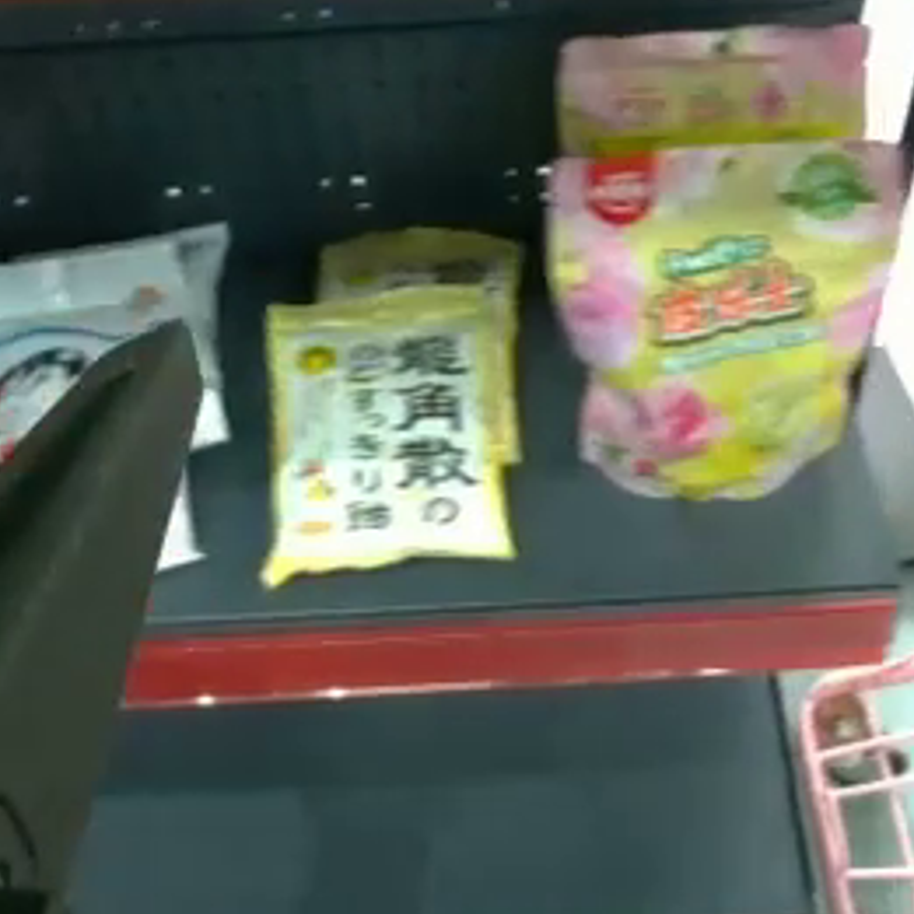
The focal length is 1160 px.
Q1. Estimate depth: the yellow candy bag seen at 379,362.
A1. Approximately 68.5 cm.

Q2. 8 cm wide hole, the yellow candy bag seen at 379,362 pass or not
A2. No.

